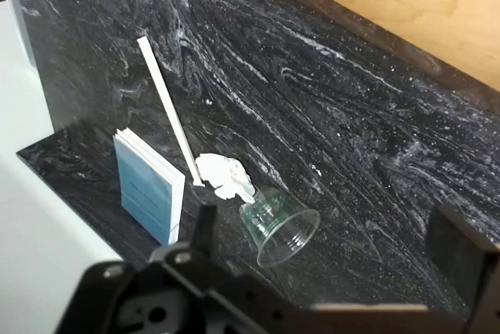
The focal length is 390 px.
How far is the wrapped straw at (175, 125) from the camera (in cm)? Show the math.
Real size ≈ 24.2 cm
Opposite edges: (141, 37), (199, 185)
Size in pixels = √((199 − 141)² + (185 − 37)²) = 159 px
Depth = focal length × real size / size in pixels = 390 × 24.2 / 159 = 59.4 cm
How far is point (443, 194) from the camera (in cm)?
36.9
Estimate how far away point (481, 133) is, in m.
0.319
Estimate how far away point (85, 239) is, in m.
0.822
